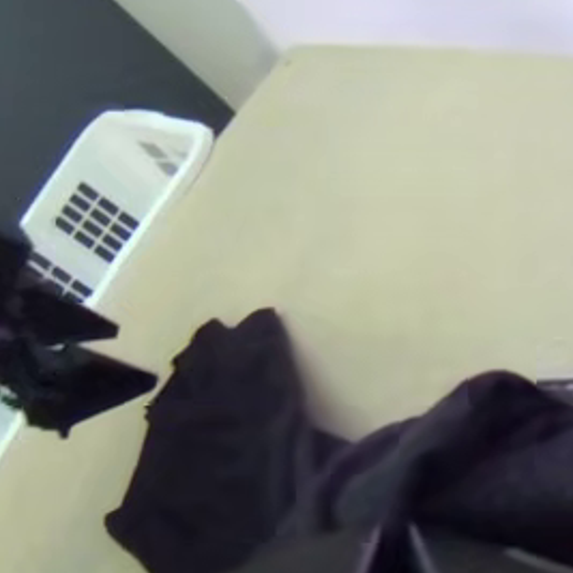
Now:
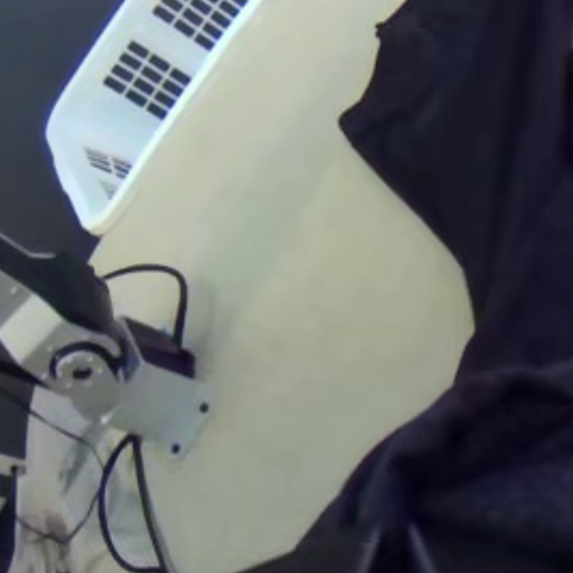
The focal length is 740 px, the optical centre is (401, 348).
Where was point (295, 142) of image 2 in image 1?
[92, 514]
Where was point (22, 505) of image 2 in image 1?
out of view
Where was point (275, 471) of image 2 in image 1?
out of view
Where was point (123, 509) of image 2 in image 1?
out of view
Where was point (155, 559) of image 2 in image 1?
out of view
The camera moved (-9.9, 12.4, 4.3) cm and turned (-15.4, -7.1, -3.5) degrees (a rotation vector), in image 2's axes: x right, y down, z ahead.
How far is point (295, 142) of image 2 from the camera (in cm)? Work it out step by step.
Same point in image 1: (92, 514)
Lens distortion: too large to triangulate
Depth ≈ 54.4 cm
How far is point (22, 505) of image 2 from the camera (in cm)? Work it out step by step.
Same point in image 1: out of view, so can't triangulate
Depth ≈ 187.5 cm
